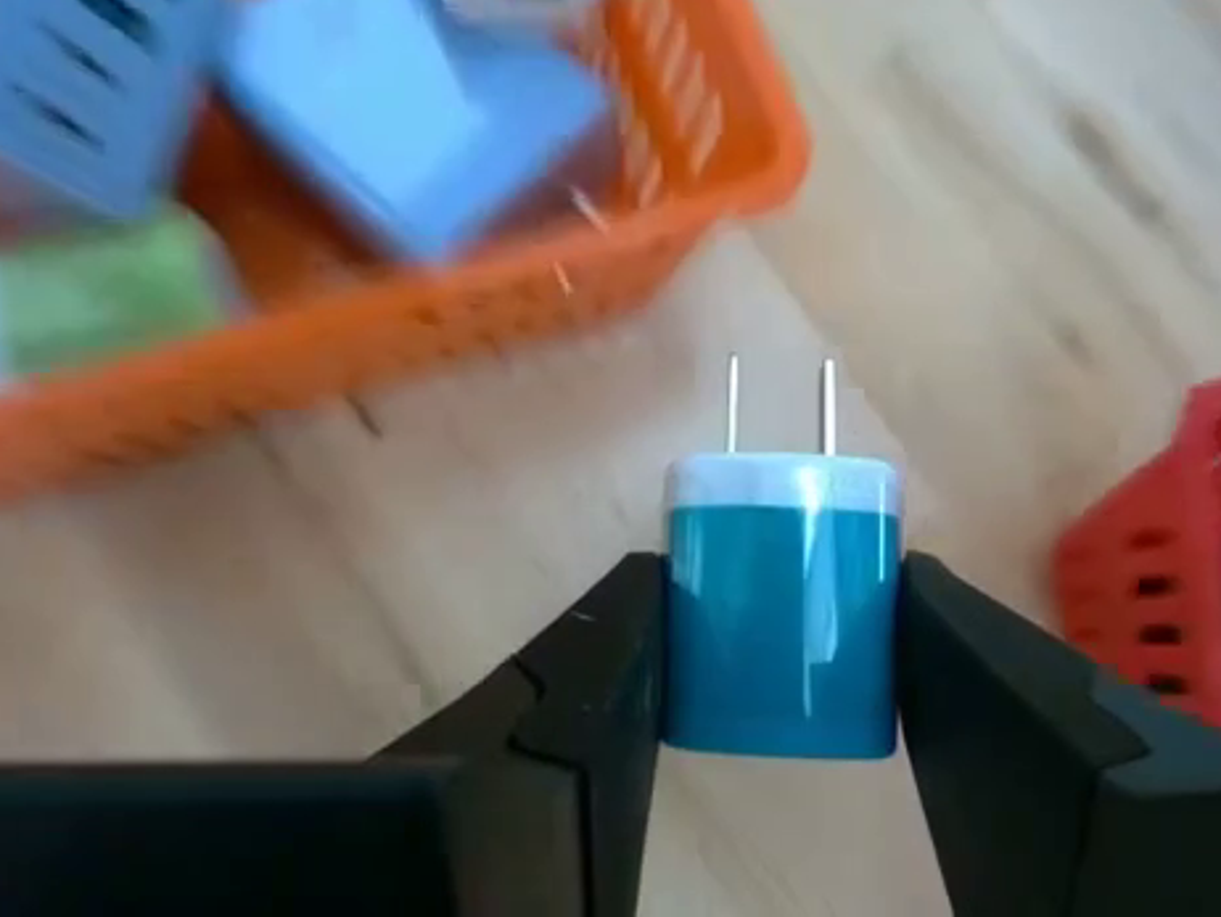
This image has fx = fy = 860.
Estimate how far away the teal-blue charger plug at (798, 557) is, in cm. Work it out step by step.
Actual span ~ 2.6 cm
Opposite edges: (669, 556), (899, 559)
Span in the image = sqrt((899 - 669)**2 + (559 - 556)**2) = 230 px
Distance from the camera = focal length * actual span / span in the image = 860 * 2.6 / 230 = 9.7 cm
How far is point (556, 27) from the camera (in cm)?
14.2
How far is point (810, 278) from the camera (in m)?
0.173
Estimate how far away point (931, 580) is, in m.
0.097
